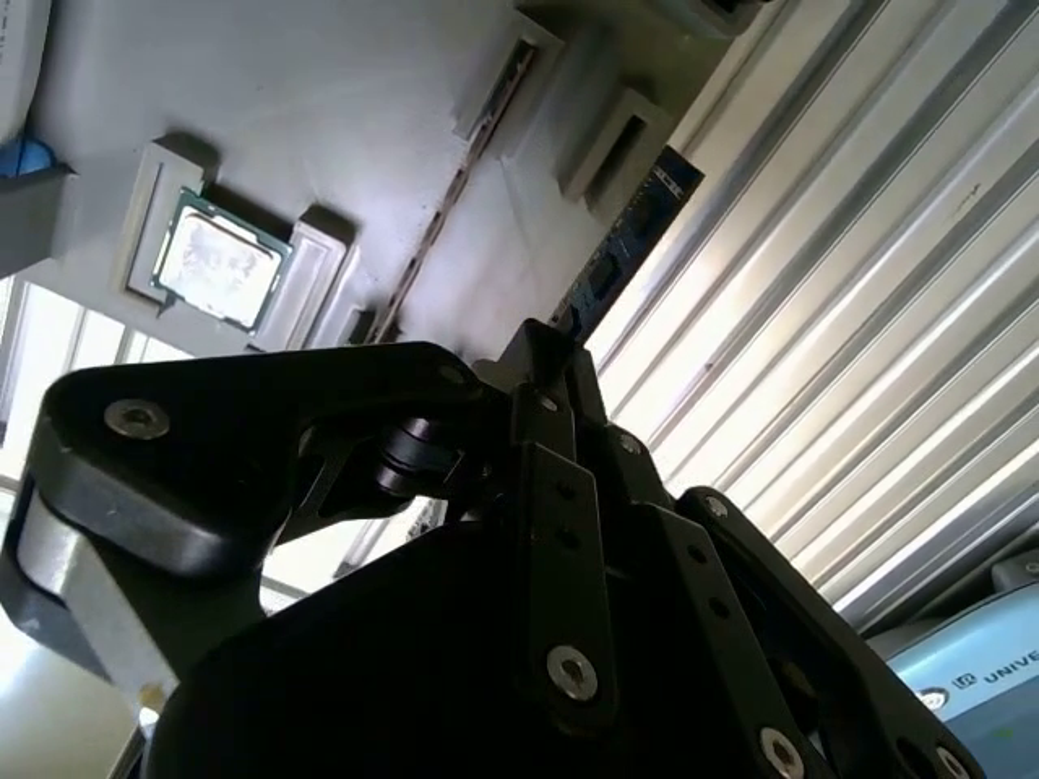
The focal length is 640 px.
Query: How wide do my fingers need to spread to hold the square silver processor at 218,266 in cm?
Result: 3.5
